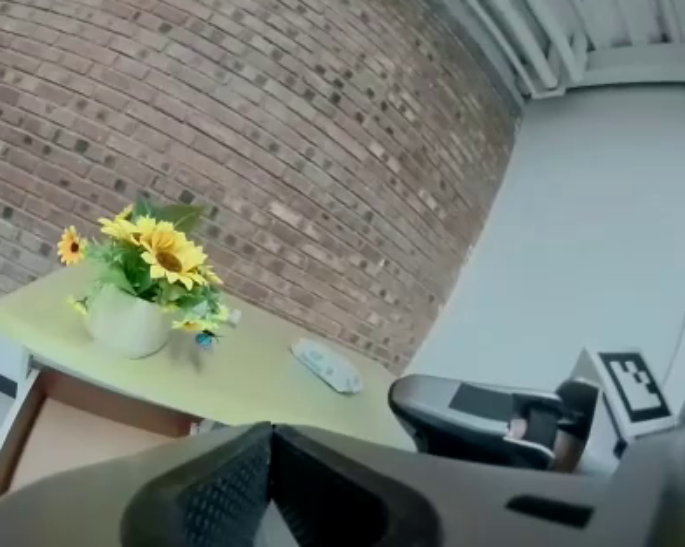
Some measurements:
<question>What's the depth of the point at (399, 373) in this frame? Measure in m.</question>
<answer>1.423 m</answer>
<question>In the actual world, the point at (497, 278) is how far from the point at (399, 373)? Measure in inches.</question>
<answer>27.6 in</answer>
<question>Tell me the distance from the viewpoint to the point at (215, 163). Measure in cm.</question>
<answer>74.3 cm</answer>
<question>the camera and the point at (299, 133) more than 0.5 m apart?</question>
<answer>yes</answer>
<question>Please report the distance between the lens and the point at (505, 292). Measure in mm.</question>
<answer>1272 mm</answer>
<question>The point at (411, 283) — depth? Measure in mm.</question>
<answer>1292 mm</answer>
